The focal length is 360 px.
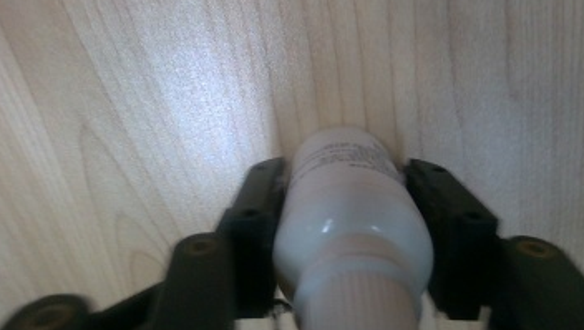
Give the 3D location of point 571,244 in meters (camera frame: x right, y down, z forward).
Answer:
(0.097, 0.028, 0.119)

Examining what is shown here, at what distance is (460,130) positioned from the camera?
10.8cm

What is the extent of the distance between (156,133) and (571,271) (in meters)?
0.11

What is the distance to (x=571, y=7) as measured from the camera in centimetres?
9.3

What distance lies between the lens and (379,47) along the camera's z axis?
0.10 meters

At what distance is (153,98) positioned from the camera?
11.2cm

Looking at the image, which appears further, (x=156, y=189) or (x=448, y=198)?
(x=156, y=189)

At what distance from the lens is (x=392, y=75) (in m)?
0.10

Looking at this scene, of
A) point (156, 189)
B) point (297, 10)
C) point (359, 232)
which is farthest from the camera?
point (156, 189)

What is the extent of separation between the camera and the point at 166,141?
11.7 cm

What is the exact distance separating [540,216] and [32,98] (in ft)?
0.55

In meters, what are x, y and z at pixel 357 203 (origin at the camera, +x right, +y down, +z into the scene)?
(0.012, 0.007, 0.067)

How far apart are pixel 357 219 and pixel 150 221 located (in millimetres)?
89

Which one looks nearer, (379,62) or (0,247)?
(379,62)

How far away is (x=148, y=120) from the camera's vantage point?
0.12 meters

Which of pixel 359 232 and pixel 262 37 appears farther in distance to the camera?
pixel 262 37

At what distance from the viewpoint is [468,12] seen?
0.10m

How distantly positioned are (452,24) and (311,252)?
75 millimetres

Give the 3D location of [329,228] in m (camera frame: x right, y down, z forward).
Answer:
(0.007, 0.012, 0.066)

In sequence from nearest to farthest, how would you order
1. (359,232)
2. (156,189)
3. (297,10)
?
(359,232) → (297,10) → (156,189)

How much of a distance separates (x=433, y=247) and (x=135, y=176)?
0.10 metres

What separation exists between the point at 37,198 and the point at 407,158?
4.98 inches

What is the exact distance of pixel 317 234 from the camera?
66 millimetres
